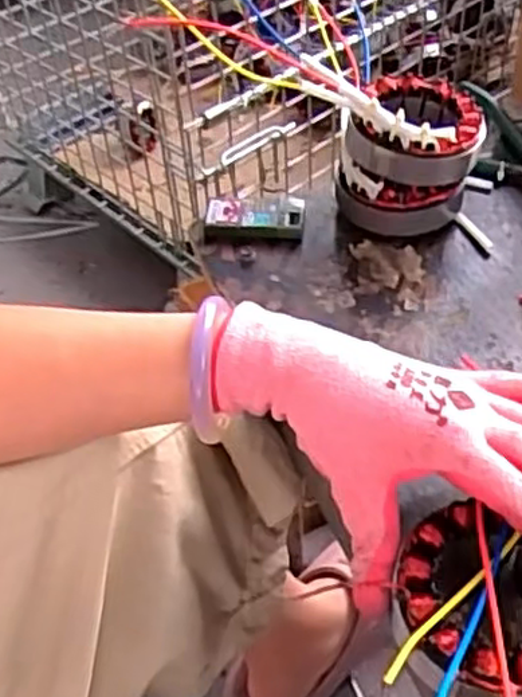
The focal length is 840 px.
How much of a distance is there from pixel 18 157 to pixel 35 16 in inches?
15.56

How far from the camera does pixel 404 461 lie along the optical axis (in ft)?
1.20

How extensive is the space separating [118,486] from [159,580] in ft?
0.22

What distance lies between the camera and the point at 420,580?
36.9 cm

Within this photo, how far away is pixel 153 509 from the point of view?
460 millimetres

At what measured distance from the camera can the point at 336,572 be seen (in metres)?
0.76

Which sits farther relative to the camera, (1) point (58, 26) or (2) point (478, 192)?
(1) point (58, 26)

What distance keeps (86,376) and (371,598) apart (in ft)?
0.53

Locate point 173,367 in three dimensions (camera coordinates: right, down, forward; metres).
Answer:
(-0.039, 0.008, 0.385)

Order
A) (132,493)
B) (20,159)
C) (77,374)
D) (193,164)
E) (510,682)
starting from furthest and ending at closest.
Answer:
(20,159) → (193,164) → (132,493) → (77,374) → (510,682)

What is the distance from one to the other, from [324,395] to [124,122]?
3.350 feet

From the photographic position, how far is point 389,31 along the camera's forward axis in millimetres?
1298

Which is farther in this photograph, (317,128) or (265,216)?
(317,128)

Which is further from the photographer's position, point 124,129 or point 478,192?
point 124,129

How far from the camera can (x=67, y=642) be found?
0.43m

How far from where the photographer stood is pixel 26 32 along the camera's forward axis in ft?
4.27

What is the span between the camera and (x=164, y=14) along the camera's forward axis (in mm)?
1129

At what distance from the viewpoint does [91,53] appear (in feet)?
4.12

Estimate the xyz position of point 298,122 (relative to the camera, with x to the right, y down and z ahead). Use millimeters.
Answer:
(55, -331, 1216)

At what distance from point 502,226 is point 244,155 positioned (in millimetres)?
616

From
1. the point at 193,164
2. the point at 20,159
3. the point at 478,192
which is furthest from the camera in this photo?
the point at 20,159

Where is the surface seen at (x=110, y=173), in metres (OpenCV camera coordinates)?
(-0.235, -0.274, 1.313)

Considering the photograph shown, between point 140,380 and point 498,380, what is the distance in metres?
0.17
